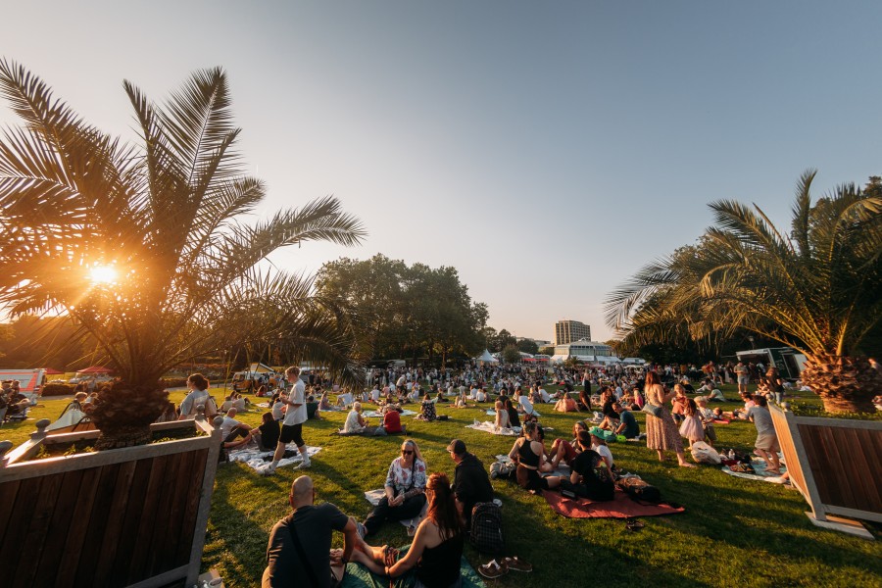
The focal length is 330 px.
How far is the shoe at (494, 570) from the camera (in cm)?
339.5
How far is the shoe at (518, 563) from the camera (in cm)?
348.1
